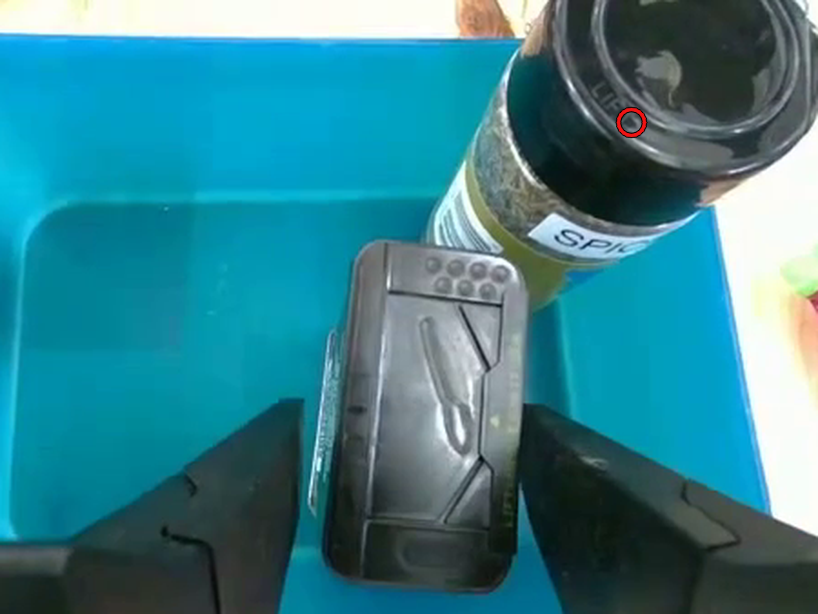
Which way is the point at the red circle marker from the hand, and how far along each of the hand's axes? Right 2.9 cm / up 5.3 cm / back 0.5 cm
